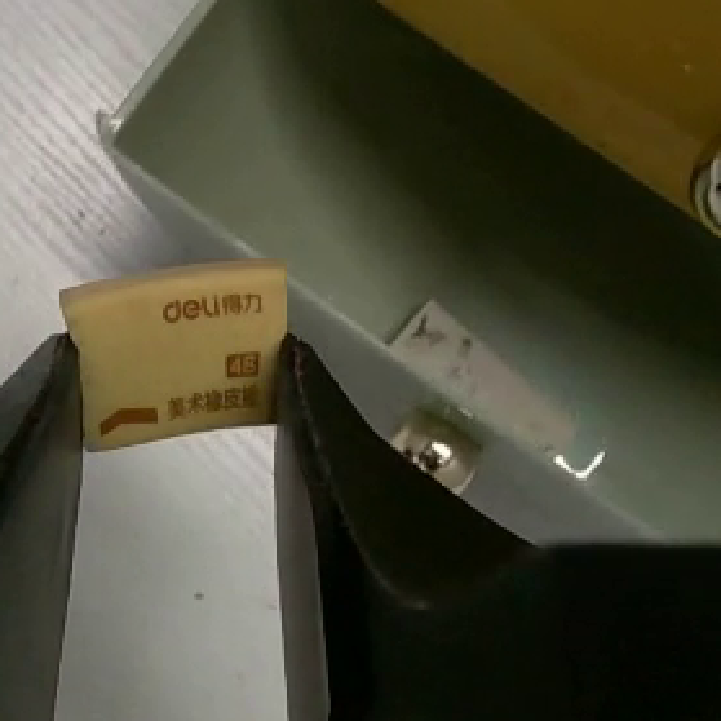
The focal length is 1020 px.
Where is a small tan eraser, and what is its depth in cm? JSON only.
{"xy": [177, 342], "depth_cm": 14.2}
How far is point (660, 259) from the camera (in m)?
0.291
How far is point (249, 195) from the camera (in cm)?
26.1
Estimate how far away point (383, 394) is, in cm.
25.2
